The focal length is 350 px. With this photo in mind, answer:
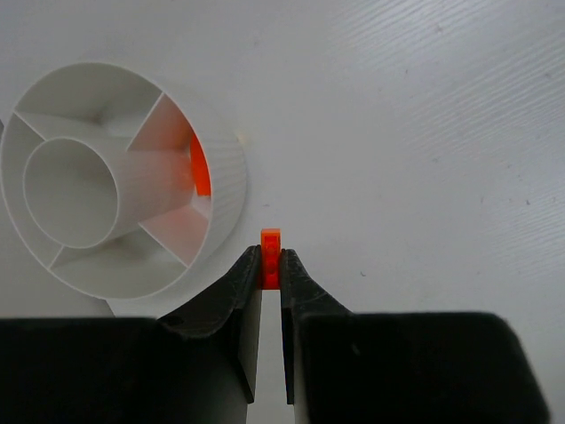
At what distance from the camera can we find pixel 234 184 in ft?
0.782

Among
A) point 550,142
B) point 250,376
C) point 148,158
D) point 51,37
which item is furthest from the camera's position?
point 51,37

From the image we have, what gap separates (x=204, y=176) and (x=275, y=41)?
0.116 meters

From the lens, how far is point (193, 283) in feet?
1.051

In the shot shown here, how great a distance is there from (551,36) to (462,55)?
0.179 ft

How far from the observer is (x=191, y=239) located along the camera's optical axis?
0.232 metres

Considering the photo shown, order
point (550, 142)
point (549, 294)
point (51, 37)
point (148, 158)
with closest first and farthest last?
point (148, 158) < point (550, 142) < point (549, 294) < point (51, 37)

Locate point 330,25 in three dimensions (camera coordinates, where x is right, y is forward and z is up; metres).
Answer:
(0.036, 0.256, 0.137)

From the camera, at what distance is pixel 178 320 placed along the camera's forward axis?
0.243 ft

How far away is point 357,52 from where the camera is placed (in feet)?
0.839

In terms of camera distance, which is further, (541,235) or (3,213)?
(3,213)

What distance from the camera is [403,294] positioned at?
28.5 cm

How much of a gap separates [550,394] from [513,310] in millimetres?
79

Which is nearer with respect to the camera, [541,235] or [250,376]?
[250,376]

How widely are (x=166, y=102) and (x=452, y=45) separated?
0.651 ft

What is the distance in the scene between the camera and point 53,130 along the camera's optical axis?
22.7cm

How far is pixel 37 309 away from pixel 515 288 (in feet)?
1.286

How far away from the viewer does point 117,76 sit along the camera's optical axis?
220 millimetres

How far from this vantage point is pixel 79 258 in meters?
0.253

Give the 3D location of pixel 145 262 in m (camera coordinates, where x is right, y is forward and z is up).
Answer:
(-0.115, 0.289, -0.042)

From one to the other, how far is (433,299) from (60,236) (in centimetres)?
27.1

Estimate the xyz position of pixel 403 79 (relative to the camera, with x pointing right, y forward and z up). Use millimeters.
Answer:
(88, 253, 96)
